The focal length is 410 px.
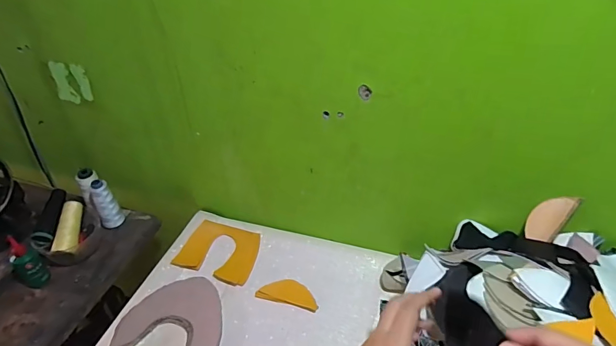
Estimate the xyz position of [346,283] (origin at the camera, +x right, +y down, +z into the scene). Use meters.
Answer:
(0.070, 0.199, 0.743)

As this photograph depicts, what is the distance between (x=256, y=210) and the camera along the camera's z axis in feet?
2.888

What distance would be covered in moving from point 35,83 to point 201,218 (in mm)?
440

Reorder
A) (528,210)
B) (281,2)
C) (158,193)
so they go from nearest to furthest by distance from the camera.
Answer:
1. (281,2)
2. (528,210)
3. (158,193)

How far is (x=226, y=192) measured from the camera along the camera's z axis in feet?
2.875

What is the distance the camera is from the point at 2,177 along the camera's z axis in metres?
0.798

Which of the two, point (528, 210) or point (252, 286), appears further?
point (252, 286)

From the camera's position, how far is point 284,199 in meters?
0.827

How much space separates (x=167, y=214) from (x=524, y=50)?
2.603 feet

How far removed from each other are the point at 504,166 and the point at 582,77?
0.163 m

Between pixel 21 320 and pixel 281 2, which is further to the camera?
pixel 21 320

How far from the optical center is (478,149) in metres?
0.615

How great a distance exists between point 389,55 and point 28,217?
2.749ft

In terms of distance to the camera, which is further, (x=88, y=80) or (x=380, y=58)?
(x=88, y=80)

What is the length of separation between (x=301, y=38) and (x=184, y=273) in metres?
0.481

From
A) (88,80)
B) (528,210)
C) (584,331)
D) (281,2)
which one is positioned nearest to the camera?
(584,331)

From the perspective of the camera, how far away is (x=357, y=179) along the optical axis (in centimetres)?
72.0

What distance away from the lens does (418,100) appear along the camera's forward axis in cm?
59.5

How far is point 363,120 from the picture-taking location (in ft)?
2.095

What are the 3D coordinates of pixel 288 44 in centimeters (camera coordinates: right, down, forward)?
(-2.8, -19.0, 60.6)

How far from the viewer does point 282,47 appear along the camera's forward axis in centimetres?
61.3

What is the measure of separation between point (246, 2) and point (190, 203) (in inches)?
19.46

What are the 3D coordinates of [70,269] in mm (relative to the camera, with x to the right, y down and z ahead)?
(-457, 186, 792)
